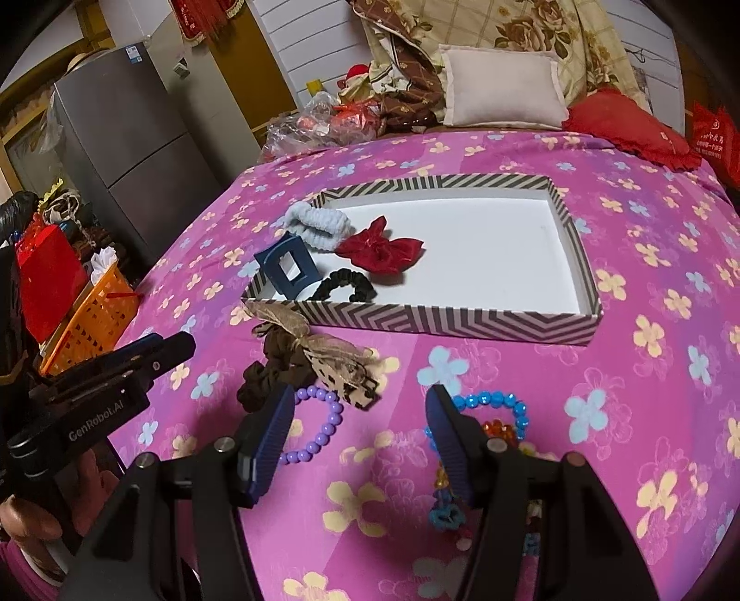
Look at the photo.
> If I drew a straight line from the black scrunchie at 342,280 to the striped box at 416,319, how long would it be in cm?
10.4 centimeters
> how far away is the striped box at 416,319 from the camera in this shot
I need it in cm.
21.0 centimeters
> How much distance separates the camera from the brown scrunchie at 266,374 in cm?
22.9 centimeters
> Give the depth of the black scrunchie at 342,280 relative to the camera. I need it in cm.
28.7 centimeters
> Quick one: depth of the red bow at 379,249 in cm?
28.3 centimeters
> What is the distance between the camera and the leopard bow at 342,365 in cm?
20.0 centimeters
